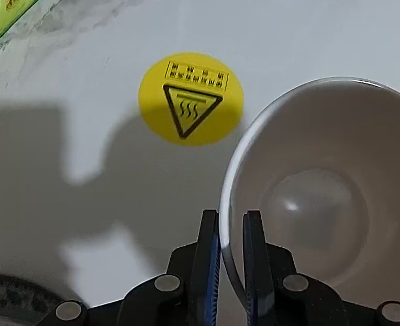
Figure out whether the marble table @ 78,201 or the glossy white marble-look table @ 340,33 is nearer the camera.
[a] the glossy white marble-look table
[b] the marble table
b
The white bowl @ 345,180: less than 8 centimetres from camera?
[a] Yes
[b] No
b
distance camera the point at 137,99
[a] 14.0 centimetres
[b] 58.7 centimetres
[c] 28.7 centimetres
c
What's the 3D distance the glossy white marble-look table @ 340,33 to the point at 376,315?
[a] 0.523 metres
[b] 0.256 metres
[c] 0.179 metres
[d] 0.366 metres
d
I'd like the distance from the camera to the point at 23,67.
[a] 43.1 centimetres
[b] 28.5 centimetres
b
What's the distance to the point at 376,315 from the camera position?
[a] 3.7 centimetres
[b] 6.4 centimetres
b
